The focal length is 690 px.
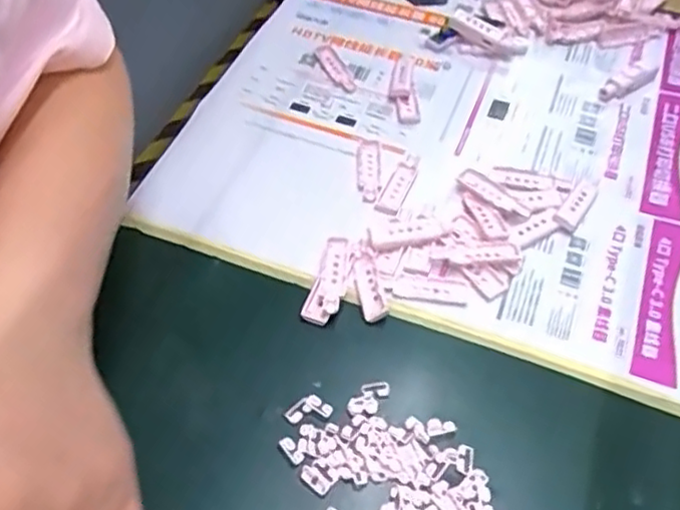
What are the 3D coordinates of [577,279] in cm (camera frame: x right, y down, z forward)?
(14.6, 1.5, 42.0)

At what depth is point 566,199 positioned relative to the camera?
1.477ft

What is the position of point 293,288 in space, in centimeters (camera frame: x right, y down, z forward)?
(-2.8, 2.0, 41.4)

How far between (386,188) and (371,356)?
0.13m

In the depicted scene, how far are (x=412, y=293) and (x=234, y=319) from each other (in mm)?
106

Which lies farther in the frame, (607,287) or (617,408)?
(607,287)

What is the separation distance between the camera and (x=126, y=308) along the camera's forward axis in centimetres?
38.7

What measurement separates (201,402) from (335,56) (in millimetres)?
309

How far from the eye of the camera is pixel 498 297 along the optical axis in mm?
412

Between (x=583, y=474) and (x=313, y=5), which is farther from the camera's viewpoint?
(x=313, y=5)

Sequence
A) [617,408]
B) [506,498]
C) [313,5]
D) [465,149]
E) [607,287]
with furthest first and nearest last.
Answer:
[313,5] > [465,149] > [607,287] > [617,408] > [506,498]

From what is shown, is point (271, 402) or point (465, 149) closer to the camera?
point (271, 402)

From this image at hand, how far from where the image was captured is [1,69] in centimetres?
28.3

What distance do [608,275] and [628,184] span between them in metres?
0.09

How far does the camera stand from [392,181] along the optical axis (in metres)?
0.47

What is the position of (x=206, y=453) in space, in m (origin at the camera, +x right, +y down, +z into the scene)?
(-0.067, 0.100, 0.347)

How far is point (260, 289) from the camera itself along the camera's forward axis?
1.361 ft

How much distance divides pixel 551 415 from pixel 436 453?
67mm

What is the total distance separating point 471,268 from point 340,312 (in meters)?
0.09

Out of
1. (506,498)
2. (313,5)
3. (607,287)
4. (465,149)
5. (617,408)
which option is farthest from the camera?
(313,5)

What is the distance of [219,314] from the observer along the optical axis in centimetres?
39.8

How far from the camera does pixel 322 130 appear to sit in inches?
19.62

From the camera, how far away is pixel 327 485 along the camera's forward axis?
1.119 feet
